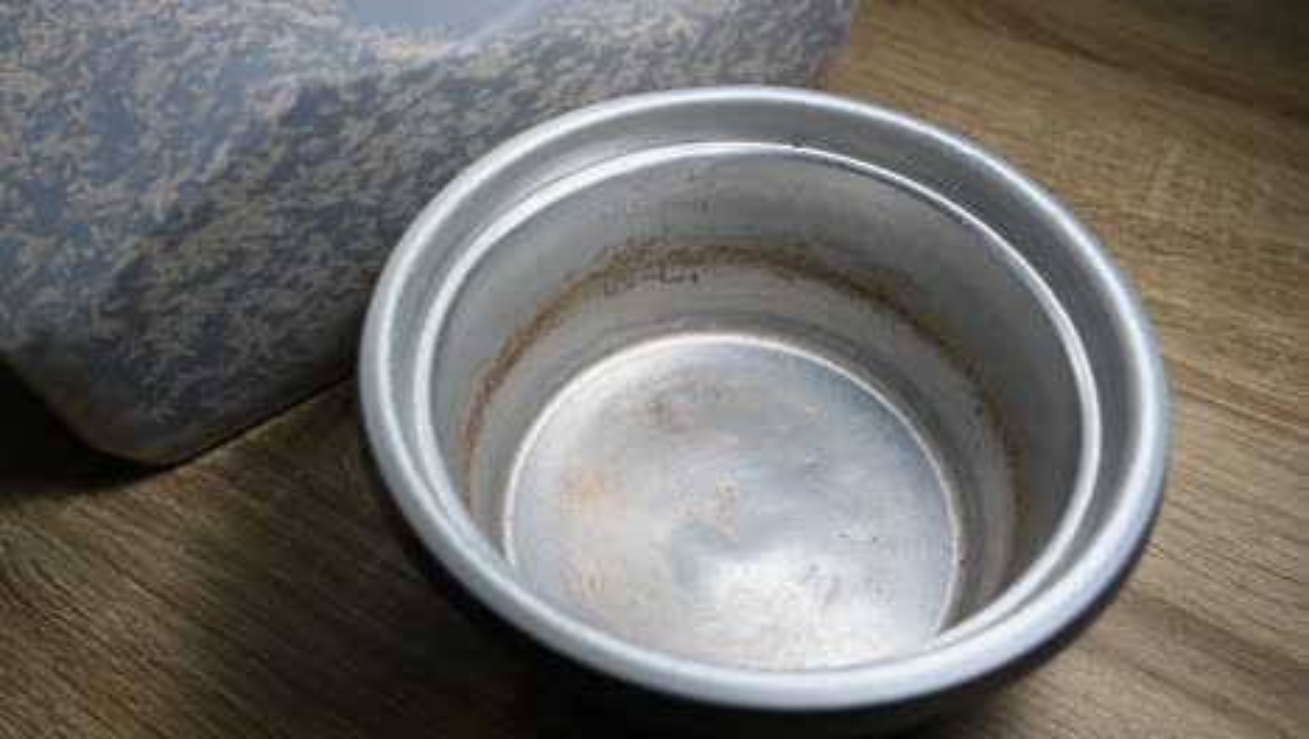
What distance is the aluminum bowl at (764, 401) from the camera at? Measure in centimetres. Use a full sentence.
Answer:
The range from the camera to the aluminum bowl at (764, 401) is 62.0 centimetres.
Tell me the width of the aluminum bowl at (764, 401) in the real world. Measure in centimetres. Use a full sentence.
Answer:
The breadth of the aluminum bowl at (764, 401) is about 24.0 centimetres.
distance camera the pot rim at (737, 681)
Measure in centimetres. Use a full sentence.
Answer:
The camera is separated from the pot rim at (737, 681) by 45.1 centimetres.
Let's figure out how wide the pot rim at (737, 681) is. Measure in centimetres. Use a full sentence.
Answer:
In reality, the pot rim at (737, 681) is 19.3 centimetres wide.
